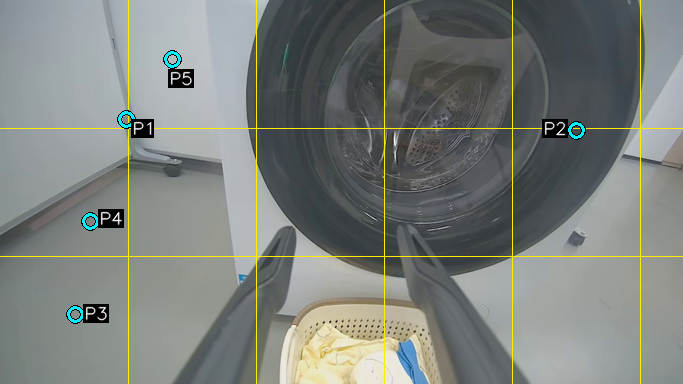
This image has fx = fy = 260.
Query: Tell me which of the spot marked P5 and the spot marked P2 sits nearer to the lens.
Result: spot marked P2
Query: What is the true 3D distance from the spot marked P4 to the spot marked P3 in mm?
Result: 327
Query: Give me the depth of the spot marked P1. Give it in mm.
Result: 929
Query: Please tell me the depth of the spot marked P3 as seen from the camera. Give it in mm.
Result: 490
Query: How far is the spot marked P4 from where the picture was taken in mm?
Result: 715
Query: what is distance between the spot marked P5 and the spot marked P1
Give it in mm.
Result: 308
